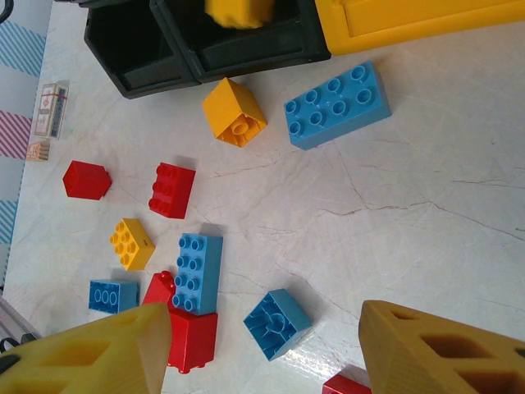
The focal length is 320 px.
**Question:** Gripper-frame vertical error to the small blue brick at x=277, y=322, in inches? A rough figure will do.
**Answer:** Down: 4 inches

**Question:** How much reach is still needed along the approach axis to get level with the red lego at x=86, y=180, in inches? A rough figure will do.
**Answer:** 11 inches

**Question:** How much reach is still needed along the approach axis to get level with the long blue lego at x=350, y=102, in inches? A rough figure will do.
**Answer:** 5 inches

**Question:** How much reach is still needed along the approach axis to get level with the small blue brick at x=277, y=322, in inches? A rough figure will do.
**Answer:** 4 inches

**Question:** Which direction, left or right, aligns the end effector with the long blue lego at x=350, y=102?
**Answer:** Right

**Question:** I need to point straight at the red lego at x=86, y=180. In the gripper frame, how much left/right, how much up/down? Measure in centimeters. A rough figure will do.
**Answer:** Left: 21 centimeters, down: 8 centimeters

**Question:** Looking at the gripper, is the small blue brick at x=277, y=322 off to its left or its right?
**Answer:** Right

